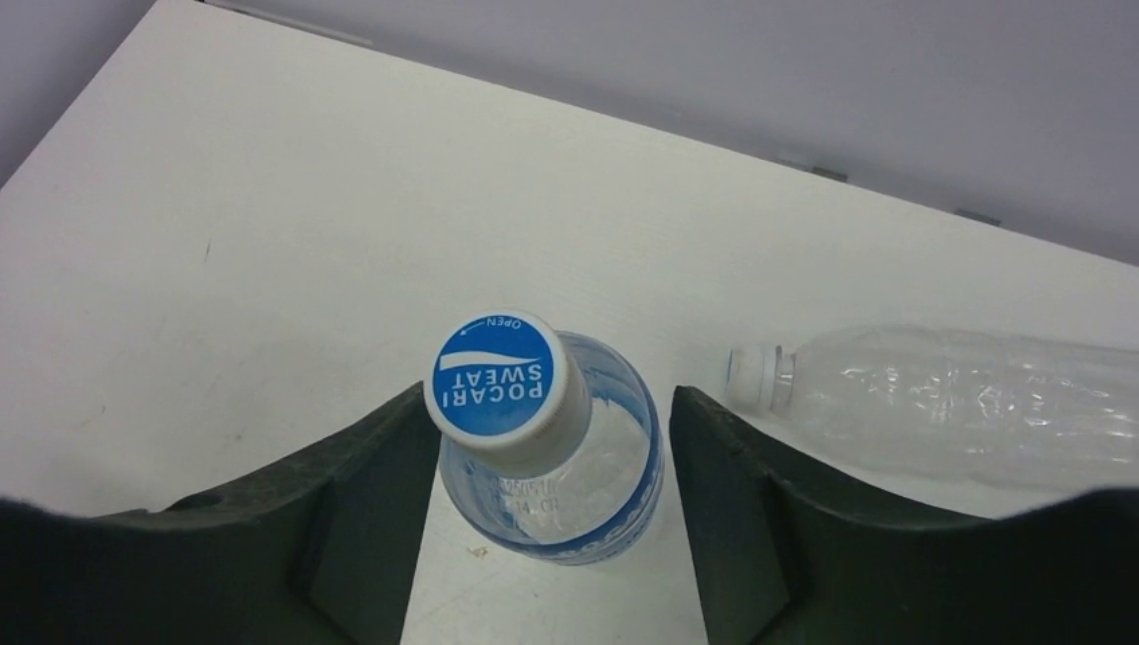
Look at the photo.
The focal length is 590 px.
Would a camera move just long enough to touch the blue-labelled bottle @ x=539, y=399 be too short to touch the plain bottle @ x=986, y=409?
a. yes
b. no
a
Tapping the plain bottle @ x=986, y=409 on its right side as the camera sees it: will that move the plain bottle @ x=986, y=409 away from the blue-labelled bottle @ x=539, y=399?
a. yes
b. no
b
